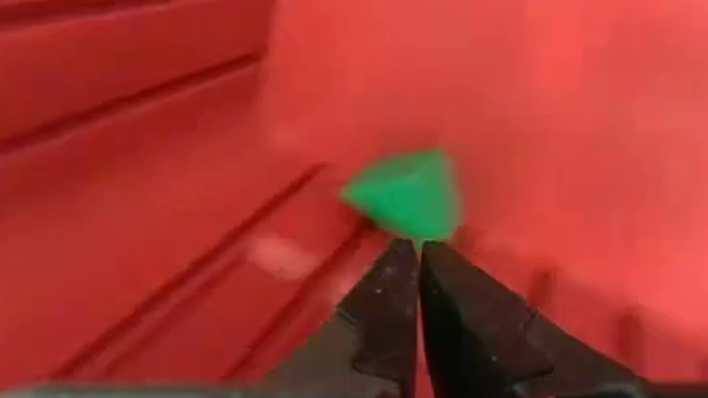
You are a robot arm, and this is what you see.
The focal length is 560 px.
How far into the scene is the green block located at (403, 191), counting from the camera?
19.6 cm
What is the distance between the camera and point (554, 194)?
20.2 cm
Point (355, 163) is how far from the camera?
23.1 cm
distance from the green block located at (403, 191) to point (467, 38)?
5.8 cm
Give the depth of point (544, 217) relative to the camera.
20.7 cm
Say whether point (484, 206) sits closer to the lens than point (523, 28) does. (Y/N)
N
Compute the depth of point (467, 38) in camera coordinates.
19.2 cm
In this picture, how far from the camera is point (630, 223)?
19.5 cm
